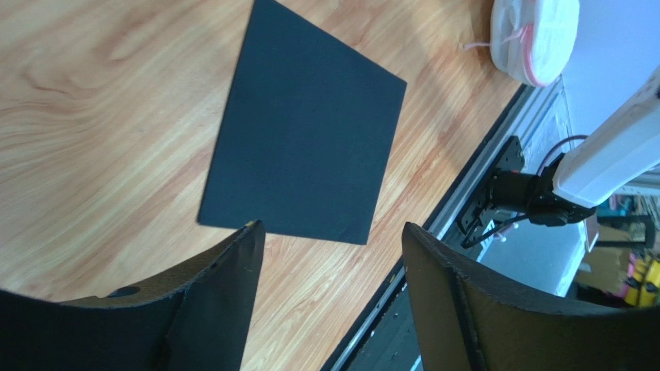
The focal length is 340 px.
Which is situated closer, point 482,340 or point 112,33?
point 482,340

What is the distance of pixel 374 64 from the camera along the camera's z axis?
0.365 m

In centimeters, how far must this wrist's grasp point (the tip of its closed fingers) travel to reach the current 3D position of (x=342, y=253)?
23.8

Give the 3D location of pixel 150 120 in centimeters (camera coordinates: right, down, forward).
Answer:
(-13.5, -5.0, 24.4)

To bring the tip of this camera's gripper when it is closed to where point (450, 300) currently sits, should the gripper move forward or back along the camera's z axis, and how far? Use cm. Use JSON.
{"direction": "back", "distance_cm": 6.1}

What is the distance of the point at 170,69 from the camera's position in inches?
9.73

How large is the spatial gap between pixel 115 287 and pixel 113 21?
0.188 m

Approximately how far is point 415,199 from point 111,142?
341 millimetres

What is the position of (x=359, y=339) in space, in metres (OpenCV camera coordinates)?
(0.031, 0.191, 0.421)

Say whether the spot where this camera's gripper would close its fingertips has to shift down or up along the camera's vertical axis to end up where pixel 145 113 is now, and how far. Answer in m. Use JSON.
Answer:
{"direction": "up", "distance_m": 0.074}

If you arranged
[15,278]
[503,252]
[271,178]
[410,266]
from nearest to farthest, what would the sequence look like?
[410,266], [15,278], [271,178], [503,252]

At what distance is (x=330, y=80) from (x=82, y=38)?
0.200 m

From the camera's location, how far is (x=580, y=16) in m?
0.578

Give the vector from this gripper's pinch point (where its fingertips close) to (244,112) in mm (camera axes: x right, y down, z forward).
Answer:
(-77, -84, 136)

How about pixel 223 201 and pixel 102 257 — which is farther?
pixel 223 201

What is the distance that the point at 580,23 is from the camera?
0.585 m

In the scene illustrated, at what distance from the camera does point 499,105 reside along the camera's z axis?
1.772ft

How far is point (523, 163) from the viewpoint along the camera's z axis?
596 mm

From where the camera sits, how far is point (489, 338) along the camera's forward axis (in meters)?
0.067

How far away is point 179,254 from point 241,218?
5.8 cm

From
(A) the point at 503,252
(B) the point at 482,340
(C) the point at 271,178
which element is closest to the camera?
(B) the point at 482,340

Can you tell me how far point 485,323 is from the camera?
68 mm

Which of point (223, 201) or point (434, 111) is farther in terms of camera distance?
point (434, 111)

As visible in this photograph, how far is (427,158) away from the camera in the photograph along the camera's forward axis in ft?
1.464

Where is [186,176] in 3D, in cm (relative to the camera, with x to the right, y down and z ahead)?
(-11.8, -0.9, 26.6)

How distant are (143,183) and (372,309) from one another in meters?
0.305

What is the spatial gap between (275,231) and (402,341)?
0.273 meters
